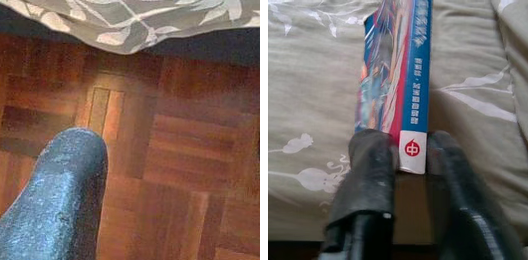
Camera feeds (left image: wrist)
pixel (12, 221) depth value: 6.4 cm
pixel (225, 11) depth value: 32.9 cm
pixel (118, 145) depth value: 65.2 cm
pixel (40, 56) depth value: 68.3 cm
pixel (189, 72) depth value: 62.0 cm
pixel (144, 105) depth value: 64.0 cm
